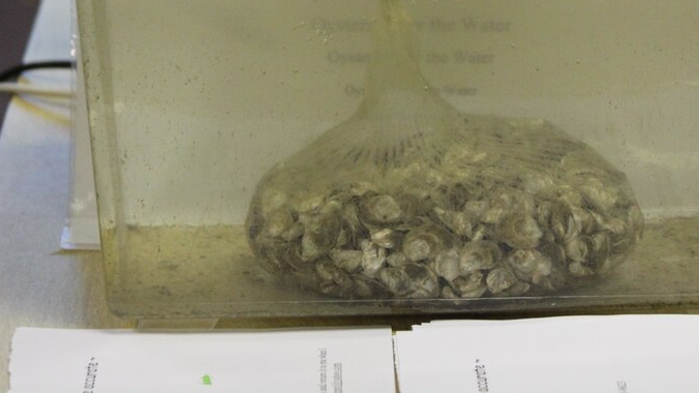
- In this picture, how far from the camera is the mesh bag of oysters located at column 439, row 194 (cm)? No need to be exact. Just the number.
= 77
